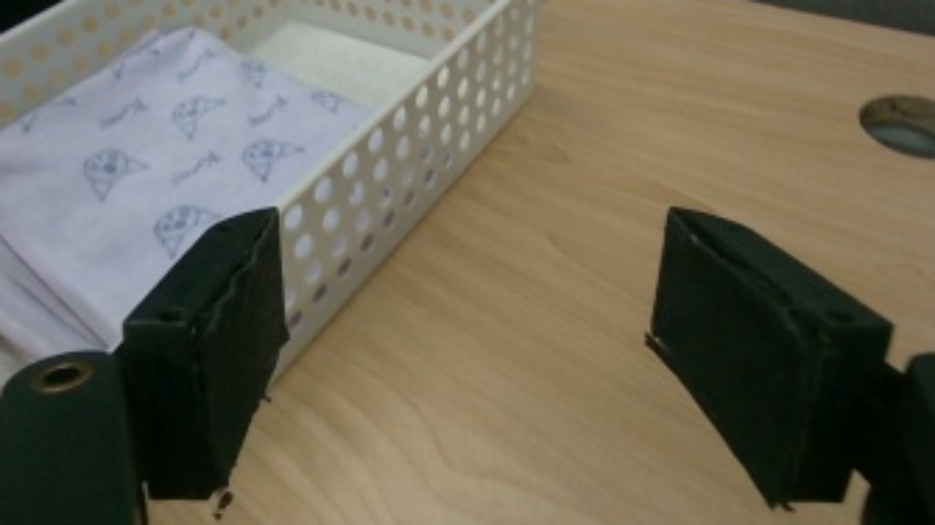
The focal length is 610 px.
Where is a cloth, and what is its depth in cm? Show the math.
Pixel: (182, 138)
Opposite edges: (9, 277), (256, 60)
Apparent size = √((256 - 9)² + (277 - 60)²) = 329 px
True size ≈ 16.5 cm
Distance from the camera = focal length × true size / apparent size = 610 × 16.5 / 329 = 30.6 cm
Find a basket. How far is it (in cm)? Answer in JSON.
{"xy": [417, 48], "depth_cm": 37.5}
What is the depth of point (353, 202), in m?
0.226
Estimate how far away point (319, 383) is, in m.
0.237
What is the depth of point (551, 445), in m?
0.210
